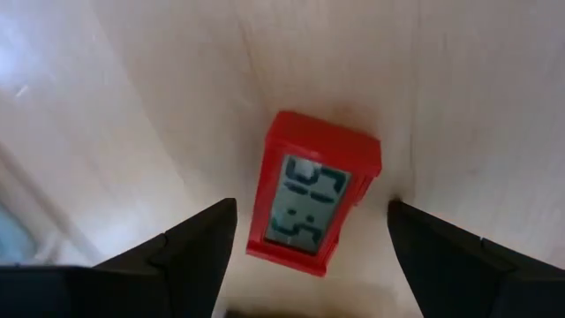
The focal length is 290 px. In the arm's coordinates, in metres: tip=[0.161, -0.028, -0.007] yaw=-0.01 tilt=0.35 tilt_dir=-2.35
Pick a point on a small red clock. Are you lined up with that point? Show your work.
Small red clock: at (314, 194)
Going straight down, the gripper lands at: (311, 211)
Offset right in the picture ~ 0.001 m
Offset up in the picture ~ 0.014 m
Picture right, in the arm's axes = (cos(yaw), sin(yaw)) = (cos(-0.01), sin(-0.01)) = (1.000, -0.010)
Picture up, in the arm's axes = (-sin(yaw), cos(yaw)) = (0.010, 1.000)
Move = offset right * picture right + offset up * picture up = 0.001 * (1.000, -0.010) + 0.014 * (0.010, 1.000) = (0.001, 0.014) m
Target = tip + move = (0.161, -0.028) + (0.001, 0.014) = (0.162, -0.014) m
Distance to move = sqrt(0.001**2 + 0.014**2) = 0.014 m
Lined up (within 0.02 m)? 0.014 < 0.02, so yes
